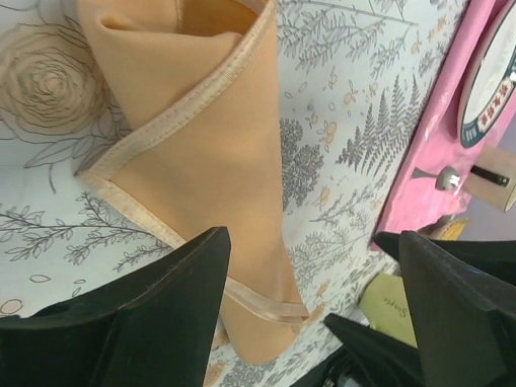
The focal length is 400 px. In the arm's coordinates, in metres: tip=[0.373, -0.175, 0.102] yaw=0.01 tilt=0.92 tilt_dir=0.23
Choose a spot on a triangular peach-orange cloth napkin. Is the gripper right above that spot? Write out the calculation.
Triangular peach-orange cloth napkin: pixel (178, 24)
Where the gripper would land: (233, 191)
Offset right in the image ≈ 0.006 m, ignoring height (the point only appears left of the landing spot because of the viewpoint)
Offset up in the image ≈ 0.063 m
Image right, in the arm's axes = (cos(yaw), sin(yaw)) = (cos(0.01), sin(0.01)) = (1.000, 0.010)
Image up, in the arm's axes = (-sin(yaw), cos(yaw)) = (-0.010, 1.000)
Move = offset right × image right + offset up × image up = 0.006 × (1.000, 0.010) + 0.063 × (-0.010, 1.000) = (0.005, 0.063) m
Goal = tip + move = (0.373, -0.175) + (0.005, 0.063) = (0.378, -0.112) m
Distance to move = √(0.005² + 0.063²) = 0.063 m
Lined up (within 0.02 m)? 0.063 ≥ 0.02, so no
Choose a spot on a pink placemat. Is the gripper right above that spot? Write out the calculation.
Pink placemat: pixel (416, 206)
Where the gripper would land: (233, 191)
Offset right in the image ≈ 0.299 m
Offset up in the image ≈ -0.237 m
Image right, in the arm's axes = (cos(yaw), sin(yaw)) = (cos(0.01), sin(0.01)) = (1.000, 0.010)
Image up, in the arm's axes = (-sin(yaw), cos(yaw)) = (-0.010, 1.000)
Move = offset right × image right + offset up × image up = 0.299 × (1.000, 0.010) + (-0.237) × (-0.010, 1.000) = (0.301, -0.234) m
Goal = tip + move = (0.373, -0.175) + (0.301, -0.234) = (0.674, -0.409) m
Distance to move = √(0.301² + (-0.234)²) = 0.381 m
Lined up (within 0.02 m)? 0.381 ≥ 0.02, so no
